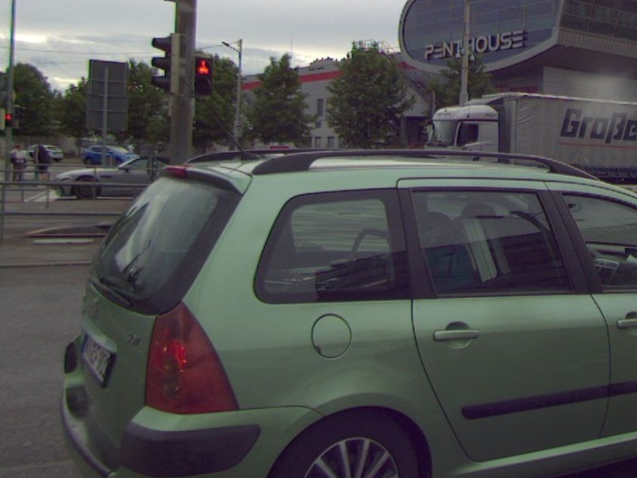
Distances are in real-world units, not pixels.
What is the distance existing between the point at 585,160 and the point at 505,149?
3.85 m

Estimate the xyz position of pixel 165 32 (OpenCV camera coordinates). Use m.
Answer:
(-2.14, -2.84, 11.76)

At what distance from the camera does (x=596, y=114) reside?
3172 cm

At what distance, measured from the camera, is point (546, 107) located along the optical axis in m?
30.9

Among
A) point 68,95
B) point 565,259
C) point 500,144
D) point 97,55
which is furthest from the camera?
point 68,95

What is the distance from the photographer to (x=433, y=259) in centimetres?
345

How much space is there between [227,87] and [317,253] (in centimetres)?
7035

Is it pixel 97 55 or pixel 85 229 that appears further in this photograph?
pixel 97 55

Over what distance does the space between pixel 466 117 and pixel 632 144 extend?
8223mm

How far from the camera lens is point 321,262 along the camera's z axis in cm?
333

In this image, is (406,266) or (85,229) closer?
(85,229)

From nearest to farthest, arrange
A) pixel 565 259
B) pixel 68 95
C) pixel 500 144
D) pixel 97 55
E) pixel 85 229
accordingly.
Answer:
pixel 85 229, pixel 565 259, pixel 500 144, pixel 97 55, pixel 68 95

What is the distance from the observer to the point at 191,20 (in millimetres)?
12945

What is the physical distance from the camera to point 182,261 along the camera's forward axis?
165 inches

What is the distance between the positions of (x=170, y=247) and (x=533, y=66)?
199 feet

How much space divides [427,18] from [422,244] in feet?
224

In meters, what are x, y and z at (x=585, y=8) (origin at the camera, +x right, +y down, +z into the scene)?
(19.82, -16.43, 56.16)

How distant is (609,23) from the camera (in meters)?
57.8

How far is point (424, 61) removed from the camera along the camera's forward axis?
68437 millimetres

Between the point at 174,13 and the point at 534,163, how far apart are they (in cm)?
2137

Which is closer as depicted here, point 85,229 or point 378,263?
point 85,229

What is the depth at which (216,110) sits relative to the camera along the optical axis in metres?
68.4

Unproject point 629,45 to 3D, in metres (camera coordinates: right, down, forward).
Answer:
(24.60, -14.66, 59.52)
